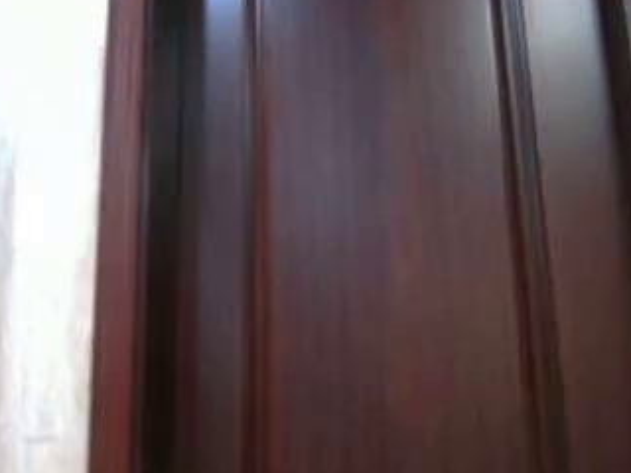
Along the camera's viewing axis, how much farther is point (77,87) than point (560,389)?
6.6 inches
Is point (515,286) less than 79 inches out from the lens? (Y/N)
Y
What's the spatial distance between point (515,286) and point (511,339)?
2.3 inches
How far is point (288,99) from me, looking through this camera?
43.7 inches
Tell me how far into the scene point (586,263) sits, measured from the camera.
36.0 inches
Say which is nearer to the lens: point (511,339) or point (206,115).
point (511,339)
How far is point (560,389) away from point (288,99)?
21.6 inches
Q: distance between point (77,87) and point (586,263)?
31.7 inches
